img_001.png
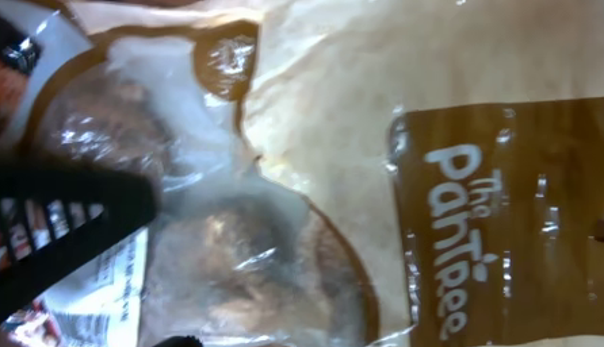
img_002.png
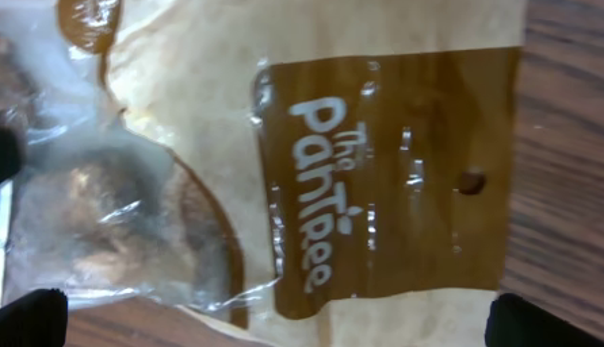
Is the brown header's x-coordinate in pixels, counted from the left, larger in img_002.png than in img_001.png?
no
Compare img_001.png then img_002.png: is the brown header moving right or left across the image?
left
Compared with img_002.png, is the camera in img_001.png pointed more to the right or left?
left
